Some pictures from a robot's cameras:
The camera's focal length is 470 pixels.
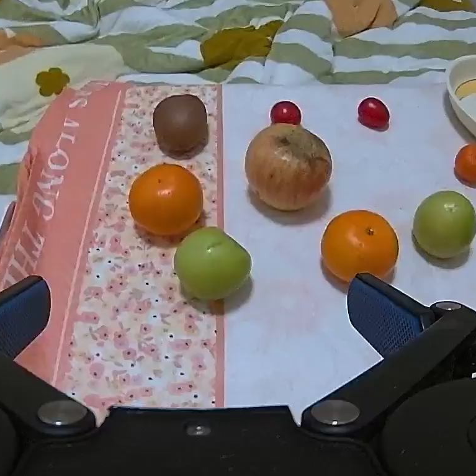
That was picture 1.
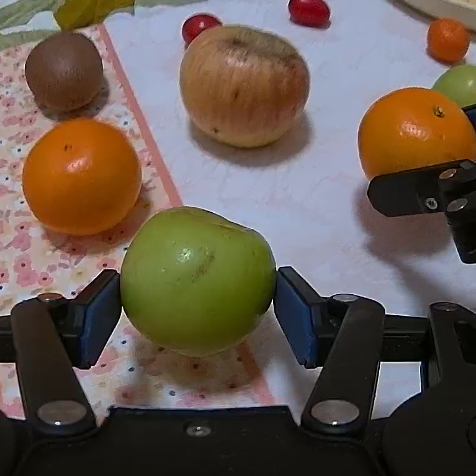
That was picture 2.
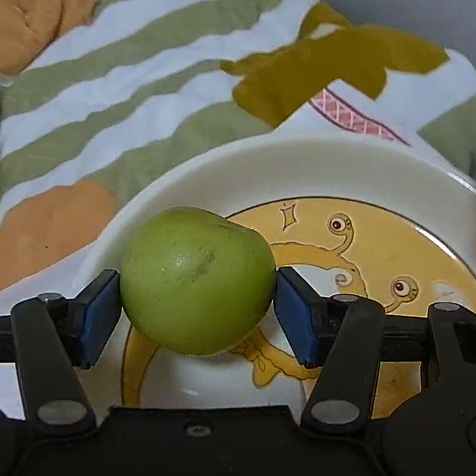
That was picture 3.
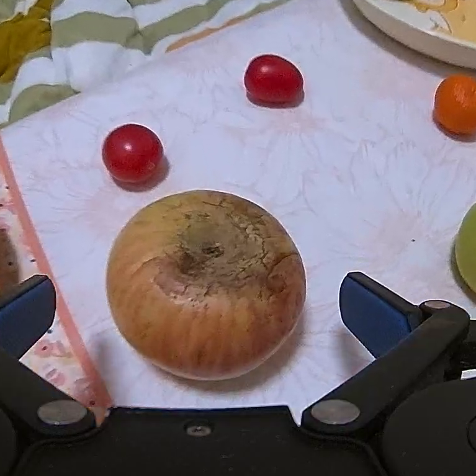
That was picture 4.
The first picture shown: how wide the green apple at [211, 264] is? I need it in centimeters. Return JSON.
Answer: {"answer_cm": 5.0}
